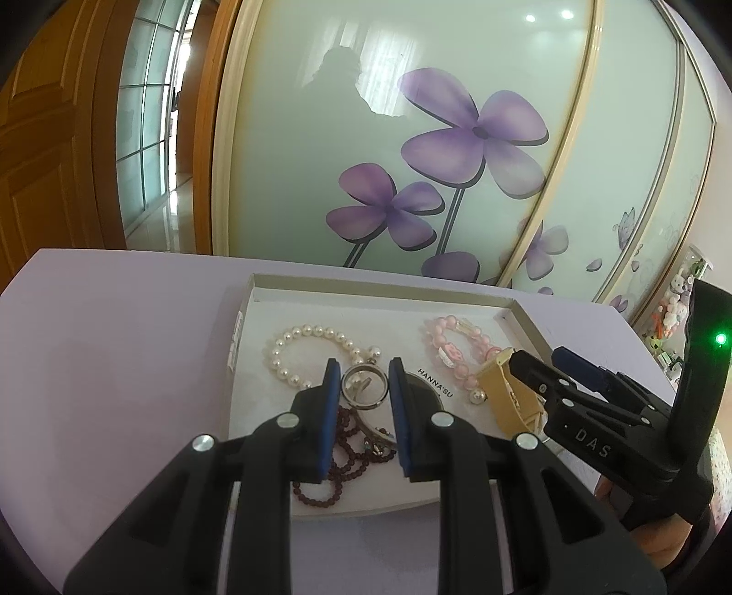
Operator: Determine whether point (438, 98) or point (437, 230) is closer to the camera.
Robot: point (438, 98)
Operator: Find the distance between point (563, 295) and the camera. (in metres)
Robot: 1.021 m
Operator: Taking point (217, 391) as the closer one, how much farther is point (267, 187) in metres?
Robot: 0.381 m
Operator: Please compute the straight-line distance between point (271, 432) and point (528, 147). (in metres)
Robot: 0.783 m
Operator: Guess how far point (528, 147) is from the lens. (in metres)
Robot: 0.554 m
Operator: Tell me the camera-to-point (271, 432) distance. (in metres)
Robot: 0.069 m
